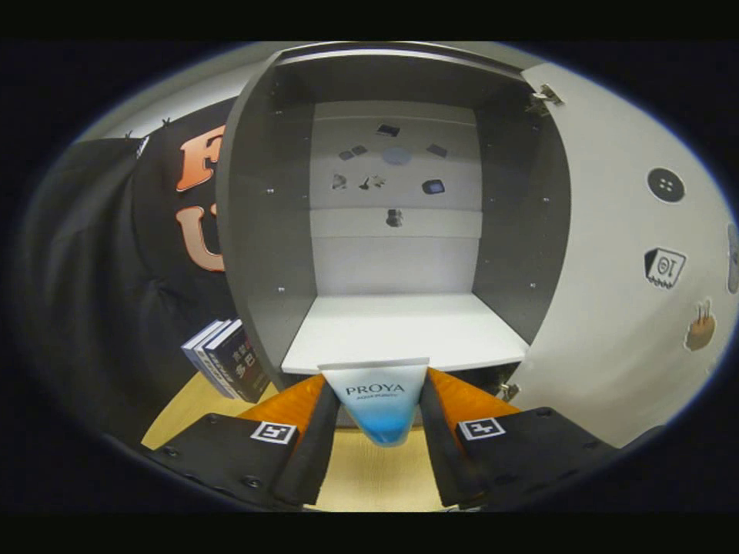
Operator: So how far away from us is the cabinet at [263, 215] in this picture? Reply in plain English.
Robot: Roughly 279 mm.
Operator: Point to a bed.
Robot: I can't tell, because I don't see any bed.
